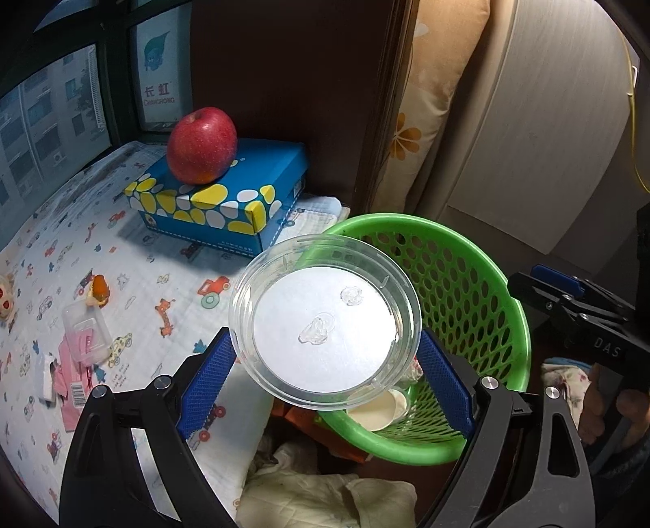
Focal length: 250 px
Q1. I want to know how far the point at (477, 255) is from the point at (220, 379). I need it in inches.
A1. 12.0

Q2. quick q: the point at (220, 379) farther from cam than the point at (406, 314)? Write 1 for yes and 0 for no.
A2. 0

Q3. depth from camera for the point at (477, 255)
I need it in inches.
A3. 10.9

Q4. In this photo, does the point at (262, 349) lie less than 6 inches from the point the shot was taken from? Write 1 for yes and 0 for no.
A4. 1

Q5. Estimate how far the point at (239, 308) lies from the point at (482, 163) in the physical scene. I need it in inches.
A5. 22.3

Q6. Please give distance of the point at (406, 314) from the point at (262, 349). I need it in inches.
A6. 3.0

